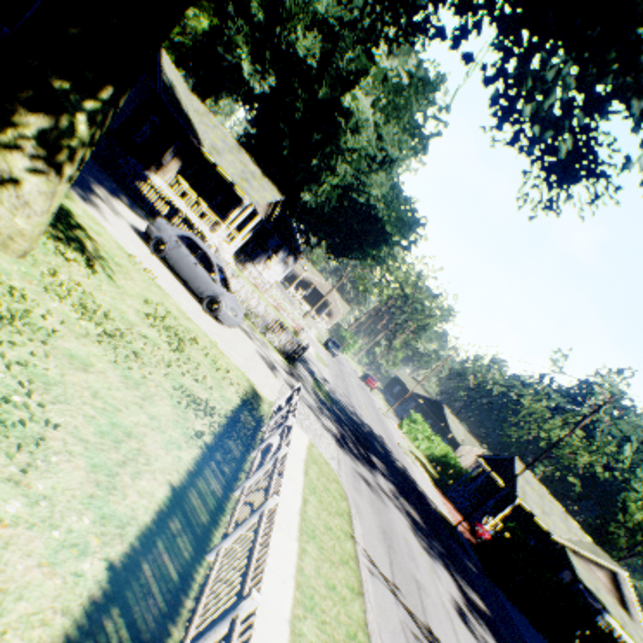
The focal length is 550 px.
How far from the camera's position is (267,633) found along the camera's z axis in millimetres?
6609

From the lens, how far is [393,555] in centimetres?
1566

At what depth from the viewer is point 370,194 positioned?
4610 centimetres

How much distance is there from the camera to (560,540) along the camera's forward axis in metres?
42.1

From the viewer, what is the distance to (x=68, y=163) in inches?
405

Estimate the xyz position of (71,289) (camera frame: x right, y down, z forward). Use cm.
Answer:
(-491, -58, 1086)

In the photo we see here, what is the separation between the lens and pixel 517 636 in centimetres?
2199

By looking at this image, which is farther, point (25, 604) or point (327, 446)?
point (327, 446)

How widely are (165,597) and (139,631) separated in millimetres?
744

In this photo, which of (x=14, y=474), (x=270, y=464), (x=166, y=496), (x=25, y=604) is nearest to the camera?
(x=25, y=604)

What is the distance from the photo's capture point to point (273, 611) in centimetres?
721

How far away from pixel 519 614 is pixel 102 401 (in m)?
28.4

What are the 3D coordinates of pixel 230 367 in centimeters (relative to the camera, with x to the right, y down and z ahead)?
(-290, 151, 1735)

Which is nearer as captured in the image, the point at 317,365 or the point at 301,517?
the point at 301,517

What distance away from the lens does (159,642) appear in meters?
5.09

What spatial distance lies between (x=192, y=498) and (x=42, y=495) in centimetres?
299

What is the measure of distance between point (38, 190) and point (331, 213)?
3917 cm

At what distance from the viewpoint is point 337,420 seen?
90.8 feet

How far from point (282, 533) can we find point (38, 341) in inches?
208

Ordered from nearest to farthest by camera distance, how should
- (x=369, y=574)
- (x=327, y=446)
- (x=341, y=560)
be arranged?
(x=341, y=560) → (x=369, y=574) → (x=327, y=446)

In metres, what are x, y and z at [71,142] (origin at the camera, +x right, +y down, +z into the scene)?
(-4.39, -3.05, 10.10)

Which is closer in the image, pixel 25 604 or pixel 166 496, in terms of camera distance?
pixel 25 604

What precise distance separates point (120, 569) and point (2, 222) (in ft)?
22.0
